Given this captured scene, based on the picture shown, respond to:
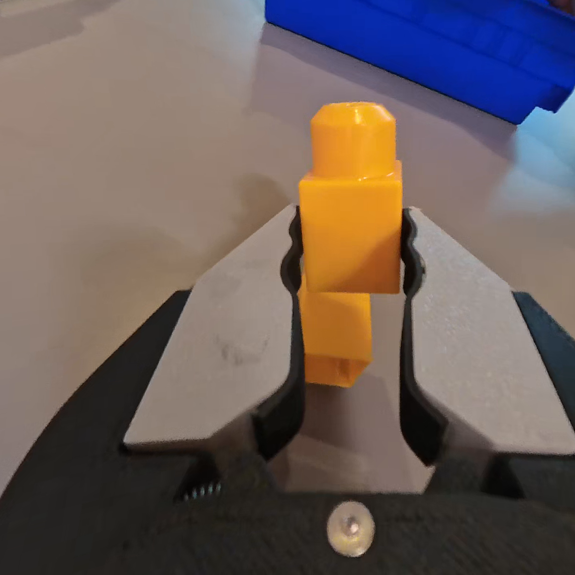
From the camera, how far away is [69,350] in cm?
18.4

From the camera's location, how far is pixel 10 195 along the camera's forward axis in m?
0.219

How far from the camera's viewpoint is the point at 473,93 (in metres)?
0.329

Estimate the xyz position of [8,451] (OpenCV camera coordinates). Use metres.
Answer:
(-0.091, 0.054, 0.164)

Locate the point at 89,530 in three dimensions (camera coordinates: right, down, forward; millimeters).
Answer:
(-24, 31, 62)

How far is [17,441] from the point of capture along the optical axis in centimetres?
16.6

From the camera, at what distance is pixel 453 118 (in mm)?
333

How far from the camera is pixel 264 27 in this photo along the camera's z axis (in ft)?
1.165

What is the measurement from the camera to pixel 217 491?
0.073 metres

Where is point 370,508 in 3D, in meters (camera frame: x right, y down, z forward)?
(0.012, 0.028, 0.054)

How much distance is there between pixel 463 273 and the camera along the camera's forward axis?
0.093m

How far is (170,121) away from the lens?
0.876ft
